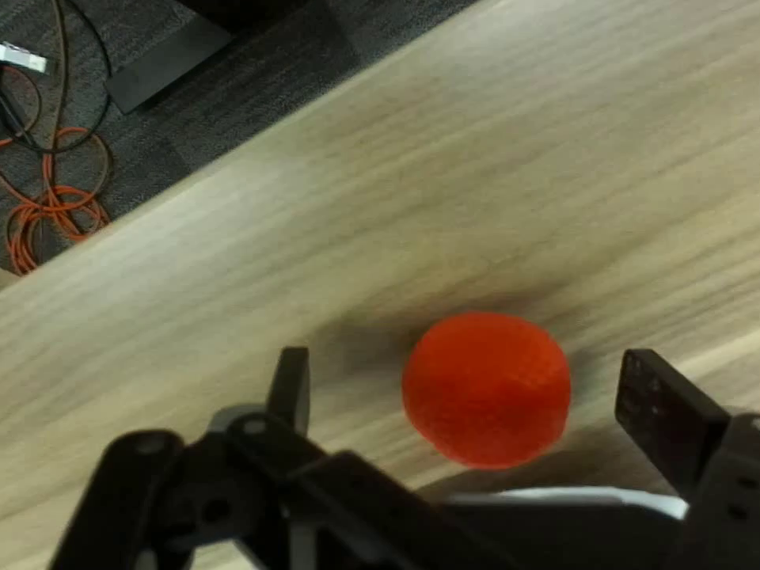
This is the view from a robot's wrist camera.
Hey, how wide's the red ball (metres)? 0.042 m.
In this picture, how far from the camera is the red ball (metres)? 0.138 m.
